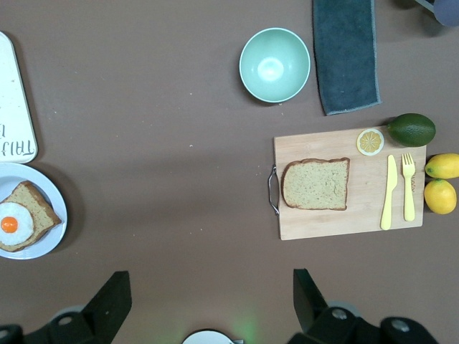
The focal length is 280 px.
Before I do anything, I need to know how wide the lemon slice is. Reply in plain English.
That'd be about 2.3 inches.
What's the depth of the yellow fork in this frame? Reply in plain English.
Approximately 23.5 inches.
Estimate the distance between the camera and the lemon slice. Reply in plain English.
Estimated at 23.2 inches.
